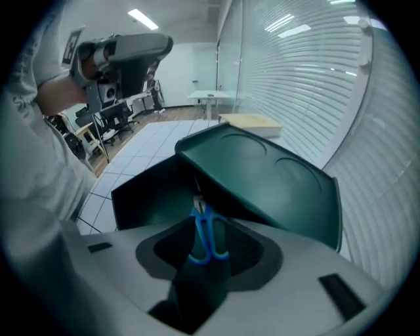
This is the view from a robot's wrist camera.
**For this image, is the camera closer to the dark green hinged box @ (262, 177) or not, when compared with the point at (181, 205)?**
Yes.

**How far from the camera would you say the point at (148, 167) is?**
Estimated at 8.4 in.

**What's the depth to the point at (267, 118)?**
I'd estimate 14.7 in.

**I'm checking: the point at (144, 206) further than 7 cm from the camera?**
Yes.

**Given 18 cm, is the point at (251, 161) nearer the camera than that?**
Yes.

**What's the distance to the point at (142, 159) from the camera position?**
Around 9.2 in.

